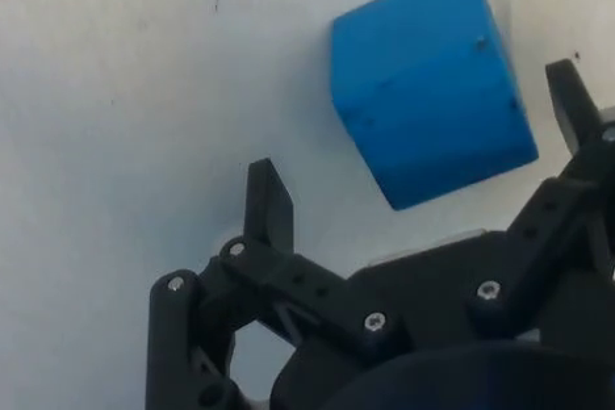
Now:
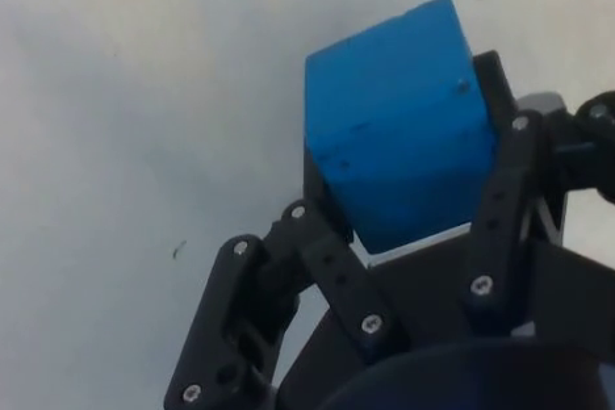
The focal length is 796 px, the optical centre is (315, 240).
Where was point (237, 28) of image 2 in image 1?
[270, 79]
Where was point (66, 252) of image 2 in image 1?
[30, 324]
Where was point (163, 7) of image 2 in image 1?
[178, 49]
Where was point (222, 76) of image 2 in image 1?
[245, 134]
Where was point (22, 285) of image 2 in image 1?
out of view
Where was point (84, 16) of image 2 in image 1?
[74, 55]
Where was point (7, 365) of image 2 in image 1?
out of view
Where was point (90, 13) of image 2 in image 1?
[81, 52]
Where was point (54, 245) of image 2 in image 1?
[15, 315]
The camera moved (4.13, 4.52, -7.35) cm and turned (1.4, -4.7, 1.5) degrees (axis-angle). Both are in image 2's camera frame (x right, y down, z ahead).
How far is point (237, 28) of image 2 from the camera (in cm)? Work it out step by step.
Same point in image 1: (270, 79)
Lens distortion: small
Without the rotation = (270, 79) rotated by (-1.4, 4.7, -1.5) degrees = (331, 100)
Parallax in x = 331 − 237 = 94 px
Pixels from centre = 331 − 315 = 16 px
Depth = (focal length × move right − pixels from centre × move ahead) ÷ parallax = (796 × 4.13 − 16 × (-7.35)) ÷ 94 = (3287.48 − (-117.6)) ÷ 94 = 3405.08 ÷ 94 = 36.2 cm
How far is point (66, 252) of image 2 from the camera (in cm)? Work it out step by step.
Same point in image 1: (30, 324)
Lens distortion: small
Without the rotation = (30, 324) rotated by (-1.4, 4.7, -1.5) degrees = (103, 348)
Parallax in y = 348 − 252 = 96 px
Pixels from centre = 348 − 240 = 108 px
Depth = (focal length × move down − pixels from centre × move ahead) ÷ parallax = (796 × 4.52 − 108 × (-7.35)) ÷ 96 = (3597.92 − (-793.8)) ÷ 96 = 4391.72 ÷ 96 = 45.7 cm
